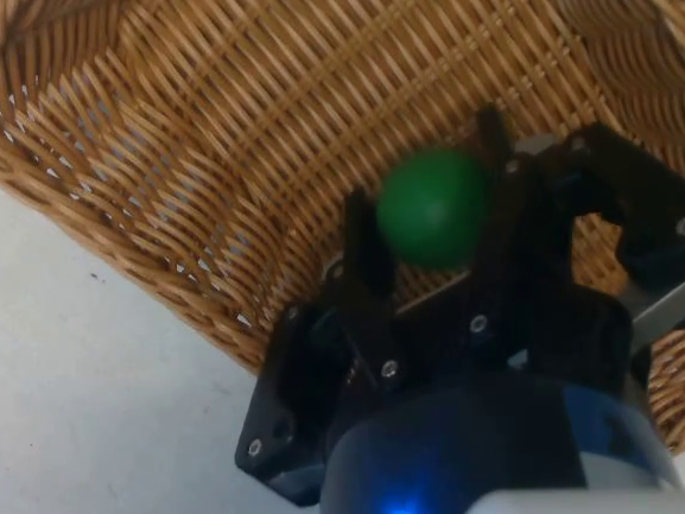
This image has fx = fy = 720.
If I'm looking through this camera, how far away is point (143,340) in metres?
0.343 metres.
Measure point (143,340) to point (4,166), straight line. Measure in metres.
0.137 metres.
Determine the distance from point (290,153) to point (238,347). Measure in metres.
0.076 metres.
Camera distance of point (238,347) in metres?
0.269 metres.
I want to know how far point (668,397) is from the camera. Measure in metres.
0.274 metres.
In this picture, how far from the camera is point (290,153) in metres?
0.277 metres.
